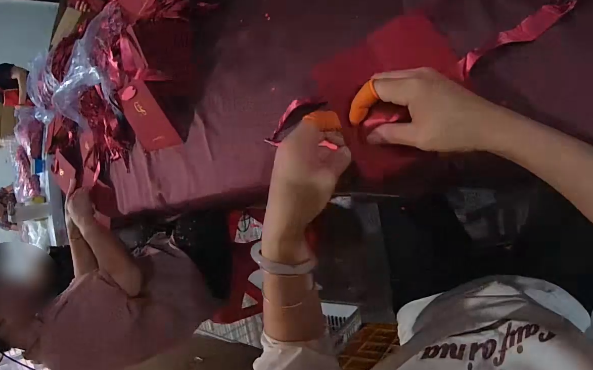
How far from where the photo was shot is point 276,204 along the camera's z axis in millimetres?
265

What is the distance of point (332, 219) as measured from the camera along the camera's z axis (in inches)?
46.82

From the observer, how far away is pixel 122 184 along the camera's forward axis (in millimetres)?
672

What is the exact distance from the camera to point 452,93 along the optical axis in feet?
0.722

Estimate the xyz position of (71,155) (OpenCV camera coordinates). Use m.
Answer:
(-0.834, -0.128, 0.920)

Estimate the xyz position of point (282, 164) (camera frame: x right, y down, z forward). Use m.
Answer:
(-0.012, -0.017, 0.266)

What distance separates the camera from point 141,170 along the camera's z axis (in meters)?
0.607

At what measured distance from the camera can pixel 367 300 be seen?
120.4cm

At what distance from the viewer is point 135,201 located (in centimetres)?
63.3

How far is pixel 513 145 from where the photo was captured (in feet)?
0.685

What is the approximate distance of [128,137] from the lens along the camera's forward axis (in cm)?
62.0
